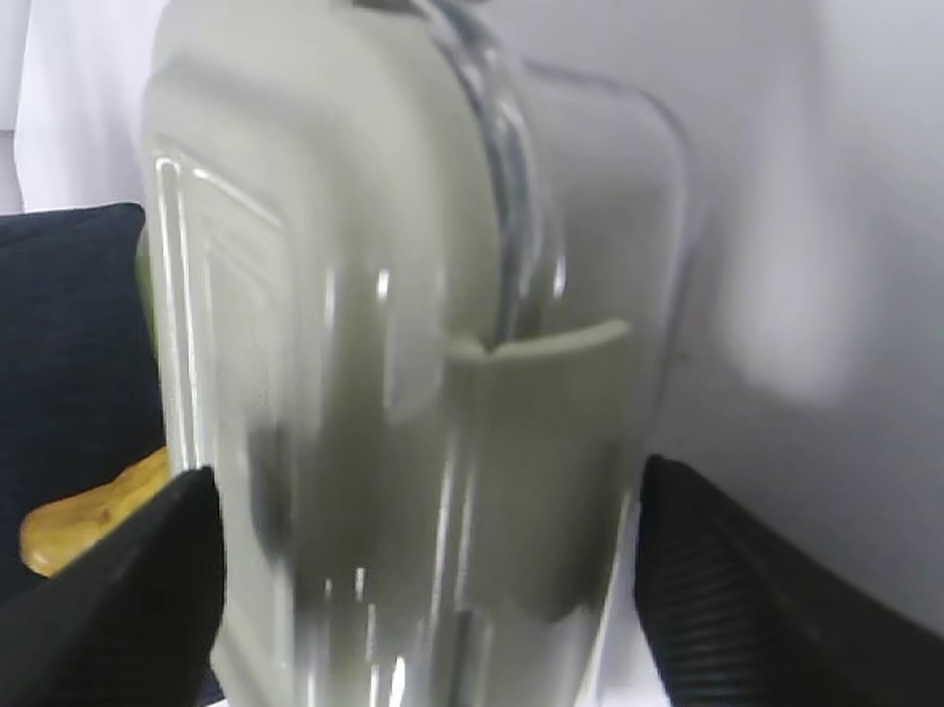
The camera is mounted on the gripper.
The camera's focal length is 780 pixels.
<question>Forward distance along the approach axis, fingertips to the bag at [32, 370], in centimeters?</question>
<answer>19.7</answer>
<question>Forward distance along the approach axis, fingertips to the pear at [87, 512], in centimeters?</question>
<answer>14.3</answer>
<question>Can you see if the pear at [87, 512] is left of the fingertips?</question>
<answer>yes</answer>
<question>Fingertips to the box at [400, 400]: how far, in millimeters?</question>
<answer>39</answer>
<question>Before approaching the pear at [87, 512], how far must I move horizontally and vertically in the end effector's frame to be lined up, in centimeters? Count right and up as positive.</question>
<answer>[-12.2, -9.9]</answer>
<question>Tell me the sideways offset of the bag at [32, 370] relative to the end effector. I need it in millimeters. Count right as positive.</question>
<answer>-158</answer>
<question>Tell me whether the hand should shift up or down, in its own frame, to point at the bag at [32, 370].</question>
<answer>down</answer>
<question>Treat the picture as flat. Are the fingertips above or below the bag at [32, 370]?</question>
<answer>below</answer>
